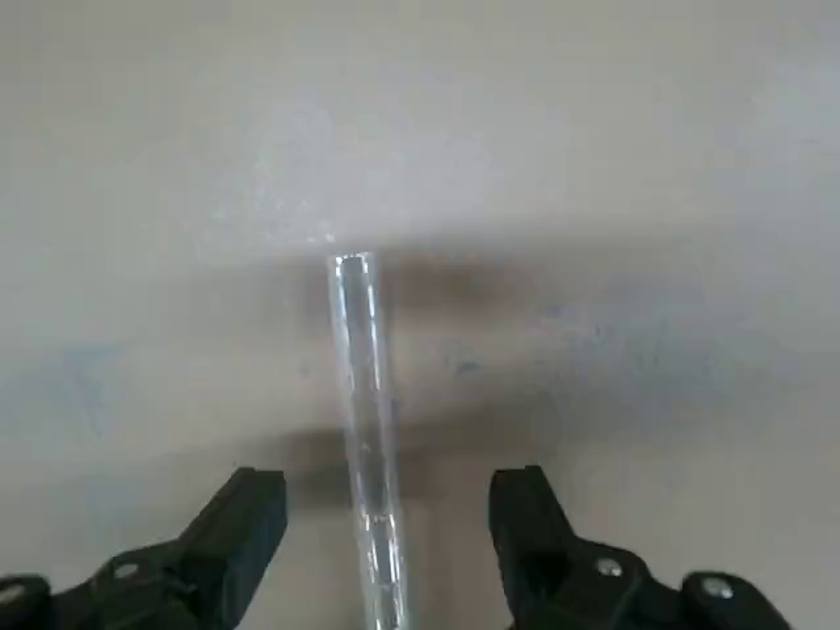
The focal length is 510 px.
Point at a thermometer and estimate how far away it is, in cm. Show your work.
Pixel: (364, 433)
Edge pixels: (345, 444), (391, 439)
Apparent size = √((391 - 345)² + (444 - 439)²) = 46 px
Real size ≈ 1.8 cm
Depth = focal length × real size / apparent size = 510 × 1.8 / 46 = 20.0 cm
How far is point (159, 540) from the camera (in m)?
0.202
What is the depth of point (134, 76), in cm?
17.6
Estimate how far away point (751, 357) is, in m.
0.194
